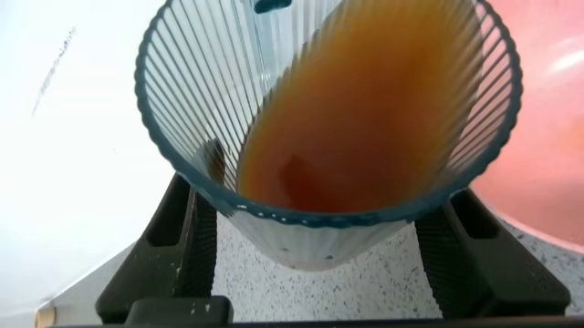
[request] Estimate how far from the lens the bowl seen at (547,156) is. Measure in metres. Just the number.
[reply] 0.179
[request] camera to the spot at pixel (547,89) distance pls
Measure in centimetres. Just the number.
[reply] 18.1
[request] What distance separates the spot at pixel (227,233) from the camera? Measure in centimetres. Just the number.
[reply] 39.5
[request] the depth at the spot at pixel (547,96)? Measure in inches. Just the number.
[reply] 7.1
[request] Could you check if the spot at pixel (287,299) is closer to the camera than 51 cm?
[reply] yes
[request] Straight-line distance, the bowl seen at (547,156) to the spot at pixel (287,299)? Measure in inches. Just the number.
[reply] 10.1
